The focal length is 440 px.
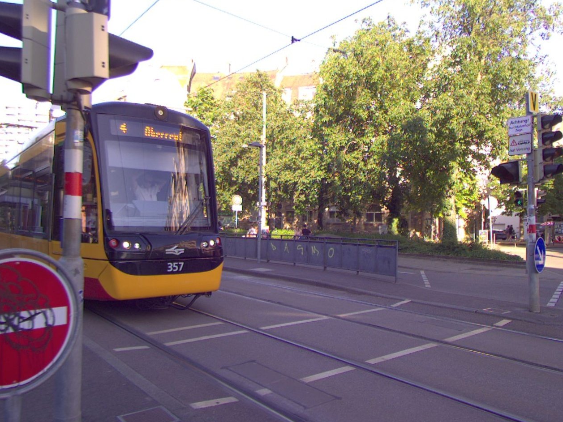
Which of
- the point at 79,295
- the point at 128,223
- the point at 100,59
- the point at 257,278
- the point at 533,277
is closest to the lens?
the point at 100,59

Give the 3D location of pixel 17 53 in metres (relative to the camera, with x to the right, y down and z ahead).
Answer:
(-1.50, -0.86, 2.56)

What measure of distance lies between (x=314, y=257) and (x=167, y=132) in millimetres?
7114

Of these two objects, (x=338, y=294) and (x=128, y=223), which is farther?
(x=338, y=294)

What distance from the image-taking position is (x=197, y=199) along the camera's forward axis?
8.37 m

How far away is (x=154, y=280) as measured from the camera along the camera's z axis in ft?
21.6

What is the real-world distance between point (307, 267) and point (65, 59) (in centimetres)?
985

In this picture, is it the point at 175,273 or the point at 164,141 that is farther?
the point at 164,141

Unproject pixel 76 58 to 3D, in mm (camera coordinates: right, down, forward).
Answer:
(-1181, -842, 2588)

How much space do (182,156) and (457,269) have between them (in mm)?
11107

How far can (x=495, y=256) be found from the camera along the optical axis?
17055 millimetres

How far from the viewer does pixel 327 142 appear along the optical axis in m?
21.8

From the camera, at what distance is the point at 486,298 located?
8.16 meters

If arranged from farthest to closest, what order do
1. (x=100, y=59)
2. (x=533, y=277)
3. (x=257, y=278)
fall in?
1. (x=533, y=277)
2. (x=257, y=278)
3. (x=100, y=59)

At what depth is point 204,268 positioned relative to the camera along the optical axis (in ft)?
23.4

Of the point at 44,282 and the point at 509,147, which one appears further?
the point at 44,282

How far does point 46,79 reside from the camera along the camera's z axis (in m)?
2.47

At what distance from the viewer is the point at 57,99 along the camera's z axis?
247cm

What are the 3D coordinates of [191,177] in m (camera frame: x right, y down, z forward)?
(-1.75, -0.62, 8.67)

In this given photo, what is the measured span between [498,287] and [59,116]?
990 cm

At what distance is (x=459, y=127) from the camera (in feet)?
48.7

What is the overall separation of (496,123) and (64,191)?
1712 centimetres

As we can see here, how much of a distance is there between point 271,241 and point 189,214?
8.09 meters
